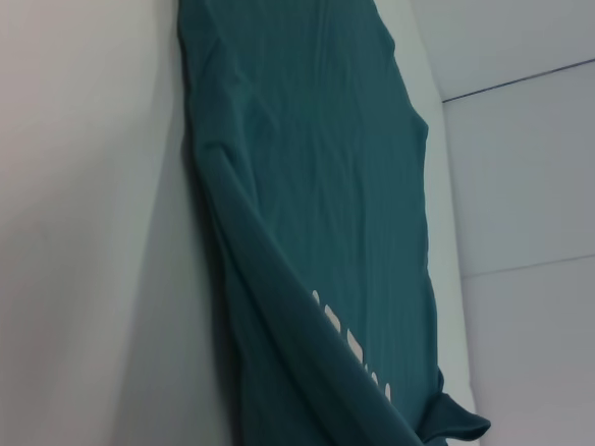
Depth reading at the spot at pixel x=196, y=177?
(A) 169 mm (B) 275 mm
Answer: B
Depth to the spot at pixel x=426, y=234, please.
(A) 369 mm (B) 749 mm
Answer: B
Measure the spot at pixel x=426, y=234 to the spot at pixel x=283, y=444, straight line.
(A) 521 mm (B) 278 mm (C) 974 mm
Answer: A
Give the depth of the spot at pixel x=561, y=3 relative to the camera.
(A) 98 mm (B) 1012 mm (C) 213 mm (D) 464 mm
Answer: B
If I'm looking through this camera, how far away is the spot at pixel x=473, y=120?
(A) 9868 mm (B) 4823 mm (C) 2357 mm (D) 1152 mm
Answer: D
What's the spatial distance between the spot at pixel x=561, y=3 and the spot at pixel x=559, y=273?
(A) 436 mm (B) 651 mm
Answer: A
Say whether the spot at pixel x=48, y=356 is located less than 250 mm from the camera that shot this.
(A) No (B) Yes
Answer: B
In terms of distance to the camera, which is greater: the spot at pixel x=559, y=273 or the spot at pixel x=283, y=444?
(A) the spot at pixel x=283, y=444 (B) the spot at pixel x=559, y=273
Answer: B
